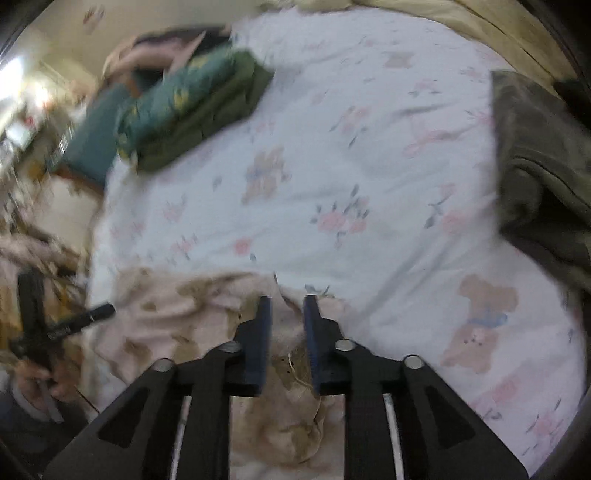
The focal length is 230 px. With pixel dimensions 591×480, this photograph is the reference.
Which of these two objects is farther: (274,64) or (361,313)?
(274,64)

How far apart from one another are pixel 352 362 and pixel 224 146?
0.320 m

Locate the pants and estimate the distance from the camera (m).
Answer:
[288, 398], 0.145 m

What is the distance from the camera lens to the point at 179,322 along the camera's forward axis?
203 millimetres

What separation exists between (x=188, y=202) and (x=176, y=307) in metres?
0.149

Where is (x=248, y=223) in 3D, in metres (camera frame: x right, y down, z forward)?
(-0.038, -0.023, 0.227)

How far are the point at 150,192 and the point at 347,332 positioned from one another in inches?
15.43

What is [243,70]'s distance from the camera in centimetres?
30.5

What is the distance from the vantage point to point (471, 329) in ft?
0.357

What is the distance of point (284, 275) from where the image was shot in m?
0.187

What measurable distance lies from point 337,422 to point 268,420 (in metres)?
0.054

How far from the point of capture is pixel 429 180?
0.159 metres

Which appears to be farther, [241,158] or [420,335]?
[241,158]

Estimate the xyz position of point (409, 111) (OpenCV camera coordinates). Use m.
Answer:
(0.132, -0.145, 0.186)

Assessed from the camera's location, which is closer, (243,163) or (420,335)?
(420,335)

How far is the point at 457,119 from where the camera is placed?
0.521 feet

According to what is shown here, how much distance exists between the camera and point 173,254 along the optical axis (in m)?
0.267

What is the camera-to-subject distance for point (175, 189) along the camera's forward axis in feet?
1.042

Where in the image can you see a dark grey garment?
[535,166]
